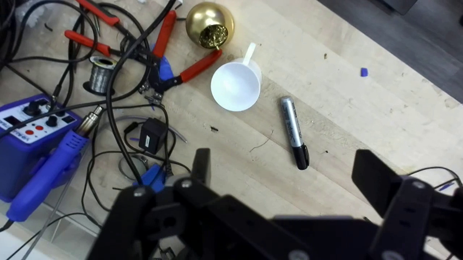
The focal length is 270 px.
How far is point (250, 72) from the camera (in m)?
0.374
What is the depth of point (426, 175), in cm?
46.9
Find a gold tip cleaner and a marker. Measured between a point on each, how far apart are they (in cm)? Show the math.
Gold tip cleaner: at (210, 22), depth ≈ 37.6 cm
Marker: at (292, 126), depth ≈ 45.5 cm
Offset across the image ≈ 19.8 cm
Depth offset = 45.5 - 37.6 = 7.9 cm
Total distance = √(offset across the image² + depth offset²) = √(19.8² + 7.9²) = 21.3 cm
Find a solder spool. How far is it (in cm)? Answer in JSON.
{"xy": [99, 77], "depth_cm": 46.2}
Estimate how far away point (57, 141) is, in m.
0.491
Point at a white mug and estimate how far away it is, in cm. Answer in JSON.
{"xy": [235, 87], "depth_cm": 38.8}
